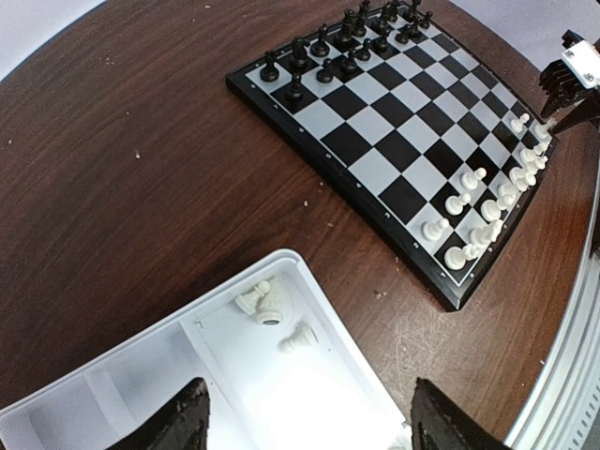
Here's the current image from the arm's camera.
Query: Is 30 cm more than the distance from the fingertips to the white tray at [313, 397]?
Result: yes
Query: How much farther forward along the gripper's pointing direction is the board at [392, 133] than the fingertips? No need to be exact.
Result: 0.21 m
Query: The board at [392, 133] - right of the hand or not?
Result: yes
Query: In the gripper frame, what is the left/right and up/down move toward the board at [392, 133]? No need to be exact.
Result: right: 0.07 m and up: 0.06 m
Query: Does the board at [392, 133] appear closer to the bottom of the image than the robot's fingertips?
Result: no
